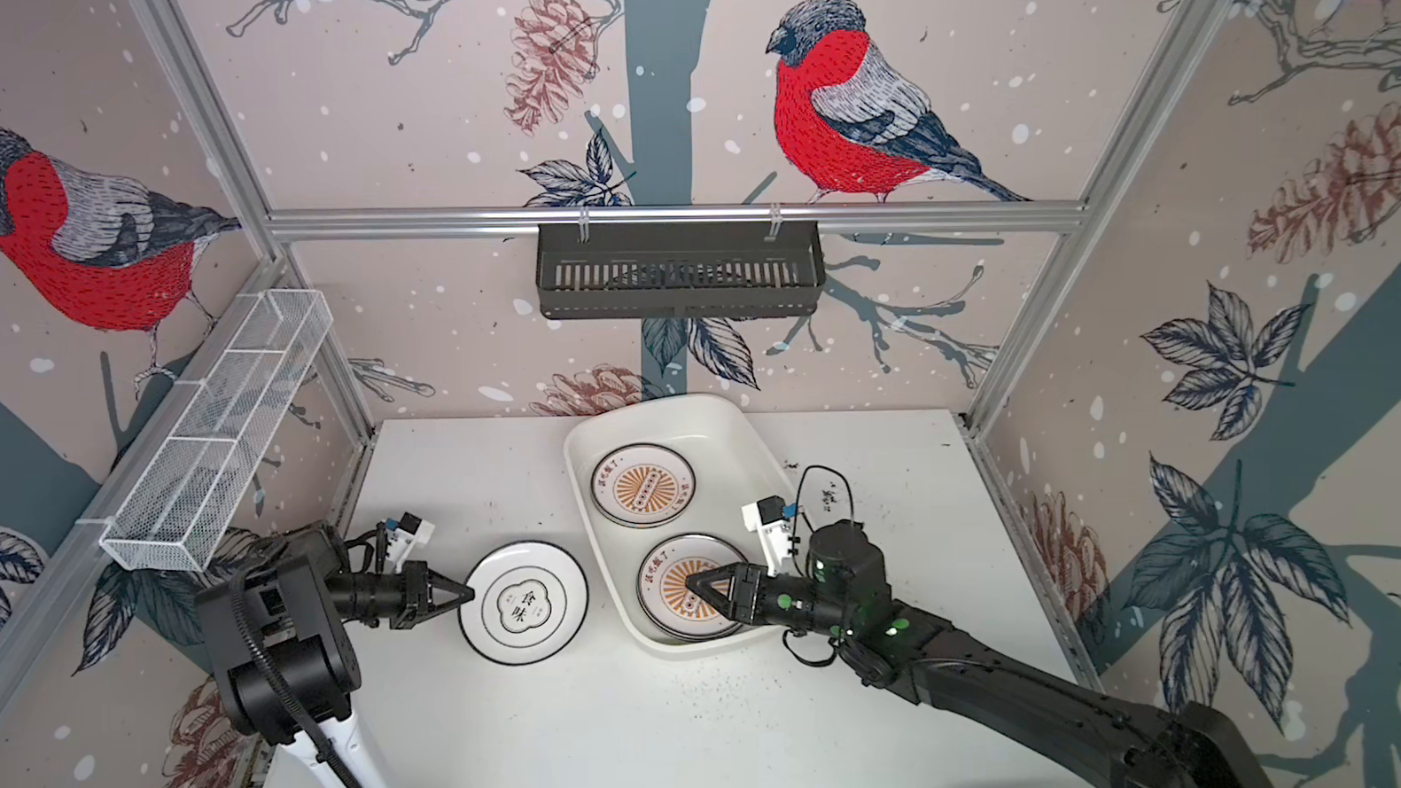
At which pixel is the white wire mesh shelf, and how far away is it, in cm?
(170, 519), 70.9 cm
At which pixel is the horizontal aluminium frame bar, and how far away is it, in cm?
(1014, 219), 94.1 cm
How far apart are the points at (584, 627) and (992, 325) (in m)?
0.862
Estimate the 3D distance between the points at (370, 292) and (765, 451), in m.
0.702
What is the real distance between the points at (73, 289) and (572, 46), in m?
0.624
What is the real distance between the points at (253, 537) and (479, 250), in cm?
55.2
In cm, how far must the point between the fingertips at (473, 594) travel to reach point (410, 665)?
12.4
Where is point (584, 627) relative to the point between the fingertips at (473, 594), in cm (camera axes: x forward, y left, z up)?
-4.0, -15.7, -3.6
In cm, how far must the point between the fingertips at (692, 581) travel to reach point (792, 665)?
25.6
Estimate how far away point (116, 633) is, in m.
0.705
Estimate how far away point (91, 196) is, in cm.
68.1
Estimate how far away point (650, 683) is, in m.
0.911
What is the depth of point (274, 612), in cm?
56.6
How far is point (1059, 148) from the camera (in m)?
0.891
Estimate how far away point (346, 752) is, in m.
0.566
